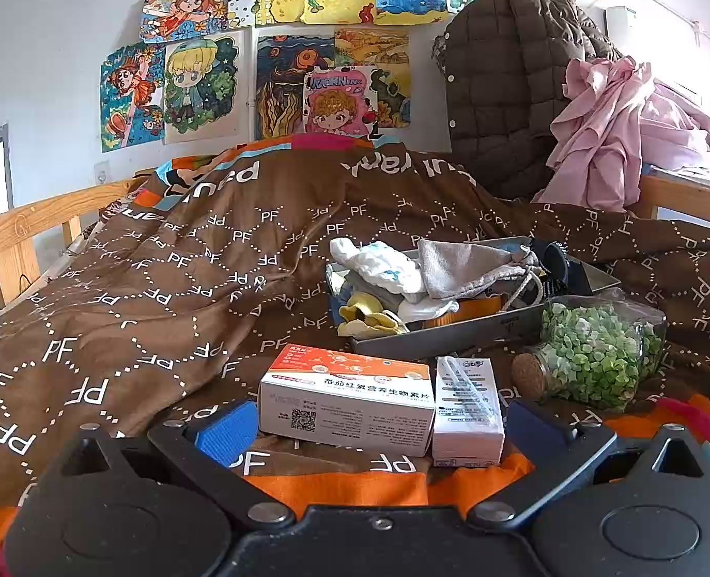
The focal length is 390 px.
Question: Can you tell how far the small white carton at column 468, row 411 is from the camera (meters)? Format: JSON
Answer: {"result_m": 0.28}

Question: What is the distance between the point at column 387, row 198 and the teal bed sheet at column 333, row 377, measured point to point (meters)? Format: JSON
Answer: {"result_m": null}

Question: When you look at this photo, can you tell me which of the two, the point at column 594, row 168 or the point at column 88, row 203, is positioned farther away from the camera that took it? Format: JSON
Answer: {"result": "point at column 88, row 203"}

Question: From the point at column 205, row 339, how far is the brown patterned quilt at column 119, row 313 (meters)? Format: JSON
Answer: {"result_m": 0.10}

Question: Of the point at column 113, row 189 and the point at column 224, row 54, which has the smaller depth? Format: JSON
Answer: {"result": "point at column 113, row 189"}

Question: how far away is the point at column 97, row 307 from the grey tray at column 444, row 334
Measure in meters. Format: JSON
Answer: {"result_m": 0.37}

